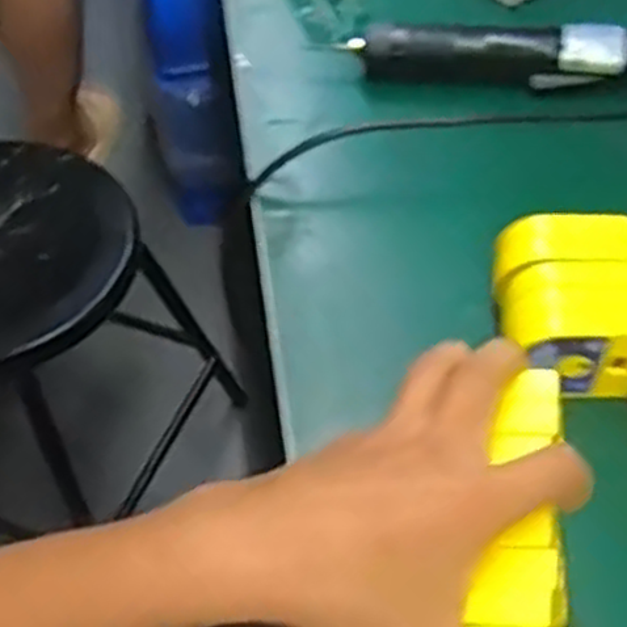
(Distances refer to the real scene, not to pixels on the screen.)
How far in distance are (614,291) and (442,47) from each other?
0.786 feet

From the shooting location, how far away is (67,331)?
36.01 inches

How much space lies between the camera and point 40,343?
35.11 inches

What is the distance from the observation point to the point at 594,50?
2.072 feet

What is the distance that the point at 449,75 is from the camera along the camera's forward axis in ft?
2.173

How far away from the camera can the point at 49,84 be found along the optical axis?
141.6 centimetres

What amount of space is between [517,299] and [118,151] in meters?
1.295

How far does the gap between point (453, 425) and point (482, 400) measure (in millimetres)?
17

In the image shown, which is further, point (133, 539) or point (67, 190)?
point (67, 190)

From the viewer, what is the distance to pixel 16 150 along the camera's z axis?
1035 millimetres

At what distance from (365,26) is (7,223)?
0.481 metres

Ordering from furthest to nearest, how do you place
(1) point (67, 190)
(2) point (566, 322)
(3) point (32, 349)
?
(1) point (67, 190)
(3) point (32, 349)
(2) point (566, 322)

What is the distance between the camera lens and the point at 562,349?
1.542 feet

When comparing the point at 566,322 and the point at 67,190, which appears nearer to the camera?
the point at 566,322

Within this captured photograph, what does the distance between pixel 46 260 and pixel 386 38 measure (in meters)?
0.469

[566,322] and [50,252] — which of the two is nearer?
[566,322]

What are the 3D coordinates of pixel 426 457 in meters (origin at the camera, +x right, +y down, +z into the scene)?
(0.045, 0.057, 0.370)

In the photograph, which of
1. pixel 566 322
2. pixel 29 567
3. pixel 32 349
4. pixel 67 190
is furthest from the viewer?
pixel 67 190

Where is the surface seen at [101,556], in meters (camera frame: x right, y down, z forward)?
(-0.075, 0.087, 0.338)

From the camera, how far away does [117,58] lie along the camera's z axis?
1781 millimetres

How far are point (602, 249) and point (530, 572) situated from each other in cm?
21.0

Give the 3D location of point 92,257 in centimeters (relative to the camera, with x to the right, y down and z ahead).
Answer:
(-21.6, -5.4, 94.5)

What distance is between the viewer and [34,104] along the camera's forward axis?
1.420 metres
